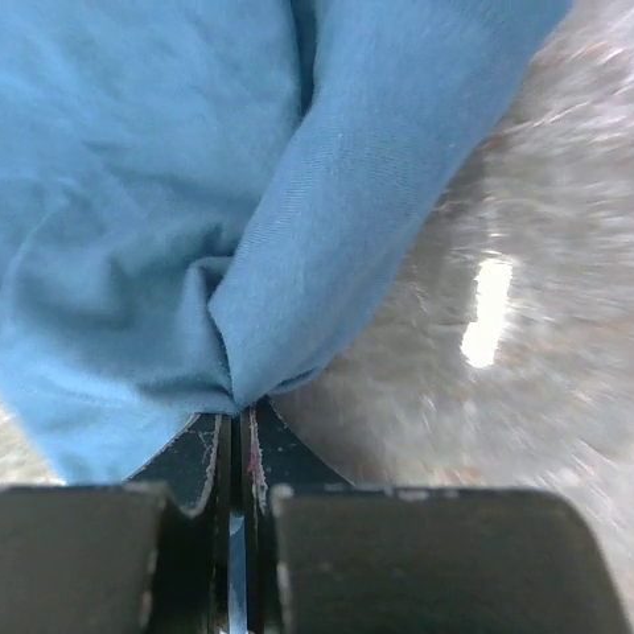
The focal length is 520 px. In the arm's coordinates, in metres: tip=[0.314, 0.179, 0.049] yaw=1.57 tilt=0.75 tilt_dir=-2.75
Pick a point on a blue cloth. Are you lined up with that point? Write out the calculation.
Blue cloth: pixel (159, 201)
Where the gripper would land, going straight down: (269, 363)
Error right in the image ≈ -0.036 m
Error up in the image ≈ 0.054 m
Image right, in the arm's axes = (cos(yaw), sin(yaw)) = (cos(1.57), sin(1.57)) = (0.001, 1.000)
Image up, in the arm's axes = (-sin(yaw), cos(yaw)) = (-1.000, 0.001)
Move = error right × image right + error up × image up = -0.036 × (0.001, 1.000) + 0.054 × (-1.000, 0.001) = (-0.054, -0.036) m
Target = tip + move = (0.314, 0.179) + (-0.054, -0.036) = (0.260, 0.143) m
Distance to move = √((-0.054)² + (-0.036)²) = 0.065 m
Lined up (within 0.02 m)? 0.065 ≥ 0.02, so no
